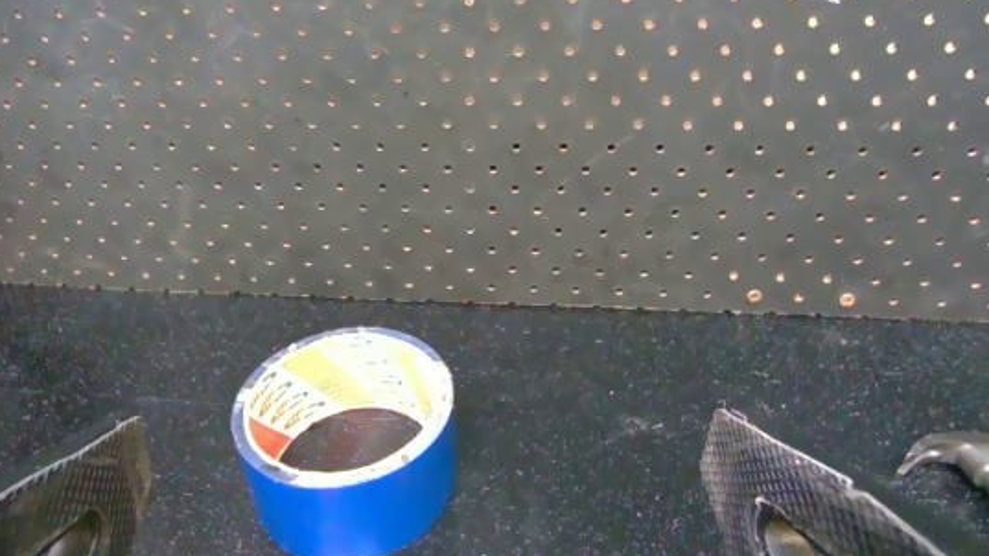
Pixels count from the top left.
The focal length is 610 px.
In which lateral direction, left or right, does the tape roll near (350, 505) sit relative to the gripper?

Left

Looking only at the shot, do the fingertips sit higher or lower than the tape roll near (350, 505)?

Higher

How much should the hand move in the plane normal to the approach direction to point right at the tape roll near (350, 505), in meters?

Left: 0.031 meters, then down: 0.122 meters

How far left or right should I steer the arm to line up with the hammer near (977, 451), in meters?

Right: 0.227 meters

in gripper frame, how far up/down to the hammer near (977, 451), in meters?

Down: 0.123 meters

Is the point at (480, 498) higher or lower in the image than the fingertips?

Lower

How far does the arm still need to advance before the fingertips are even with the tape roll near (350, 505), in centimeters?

7.8 centimeters

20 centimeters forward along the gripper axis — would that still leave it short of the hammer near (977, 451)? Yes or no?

No

